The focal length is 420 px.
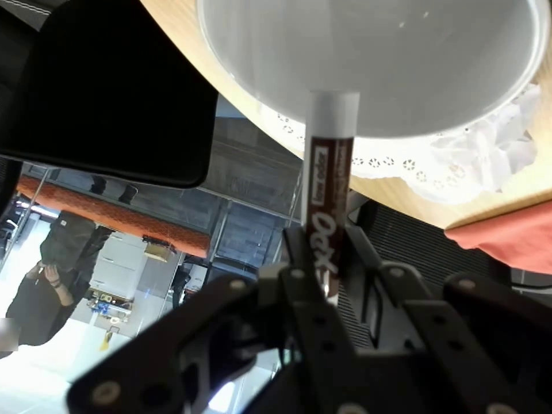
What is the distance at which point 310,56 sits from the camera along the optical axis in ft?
0.683

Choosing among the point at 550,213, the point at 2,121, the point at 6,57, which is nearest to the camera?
the point at 550,213

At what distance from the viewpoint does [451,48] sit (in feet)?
0.625

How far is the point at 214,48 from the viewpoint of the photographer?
0.539 feet

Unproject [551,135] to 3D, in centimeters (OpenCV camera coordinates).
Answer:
(19.9, -5.2, 32.3)

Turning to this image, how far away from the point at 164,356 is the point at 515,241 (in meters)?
0.525

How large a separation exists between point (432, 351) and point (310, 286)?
0.039 m

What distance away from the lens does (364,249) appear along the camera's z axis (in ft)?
0.483

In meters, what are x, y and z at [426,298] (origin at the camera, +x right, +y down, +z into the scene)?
(0.039, 0.024, 0.114)

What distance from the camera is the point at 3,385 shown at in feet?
12.269

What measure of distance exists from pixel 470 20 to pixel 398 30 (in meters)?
0.036

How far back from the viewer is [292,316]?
101 millimetres

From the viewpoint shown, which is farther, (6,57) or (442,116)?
(6,57)

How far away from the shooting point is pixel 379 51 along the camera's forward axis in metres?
0.213

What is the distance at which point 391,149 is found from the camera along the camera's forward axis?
1.241 ft

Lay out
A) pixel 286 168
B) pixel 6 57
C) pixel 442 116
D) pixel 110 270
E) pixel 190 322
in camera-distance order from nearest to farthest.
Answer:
pixel 190 322, pixel 442 116, pixel 6 57, pixel 286 168, pixel 110 270

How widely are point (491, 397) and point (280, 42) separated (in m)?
0.166

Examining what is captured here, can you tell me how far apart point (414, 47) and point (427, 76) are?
1.8 cm

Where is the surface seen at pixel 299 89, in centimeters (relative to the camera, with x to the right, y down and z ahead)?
(1.1, -5.7, 20.6)

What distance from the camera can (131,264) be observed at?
4027 millimetres

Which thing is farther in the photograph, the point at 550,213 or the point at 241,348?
the point at 550,213

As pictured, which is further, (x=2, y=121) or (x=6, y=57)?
(x=6, y=57)

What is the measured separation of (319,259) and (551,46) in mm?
186
